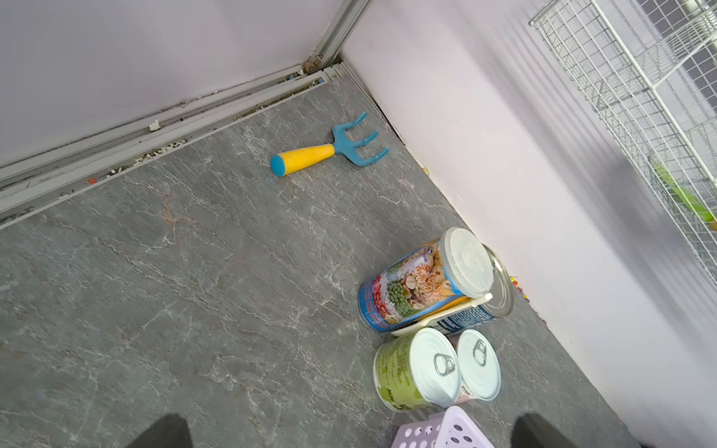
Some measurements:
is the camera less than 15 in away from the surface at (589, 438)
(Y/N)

N

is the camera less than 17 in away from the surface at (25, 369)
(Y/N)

Y

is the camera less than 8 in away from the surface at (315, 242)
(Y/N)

N

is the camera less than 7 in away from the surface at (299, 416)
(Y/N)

N

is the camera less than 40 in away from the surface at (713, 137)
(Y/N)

Y

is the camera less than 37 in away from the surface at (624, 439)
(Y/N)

Y

